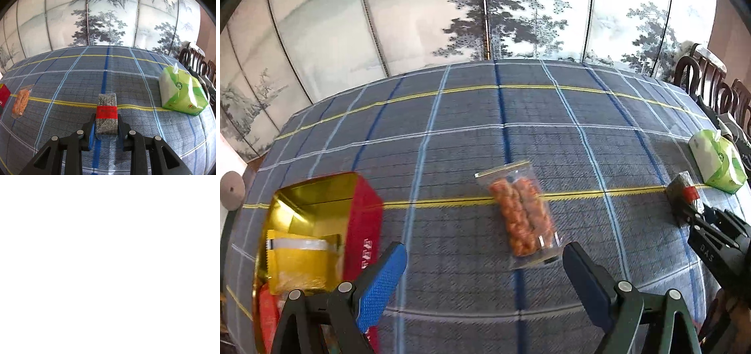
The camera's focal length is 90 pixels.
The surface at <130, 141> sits 6.5 cm from the camera.
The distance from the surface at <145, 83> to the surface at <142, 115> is 9.2 cm.
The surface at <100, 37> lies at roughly 75.8 cm from the camera.
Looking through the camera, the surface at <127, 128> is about 8.2 cm away.
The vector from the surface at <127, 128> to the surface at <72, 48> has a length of 43.6 cm.
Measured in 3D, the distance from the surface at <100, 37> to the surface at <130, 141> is 89.7 cm.
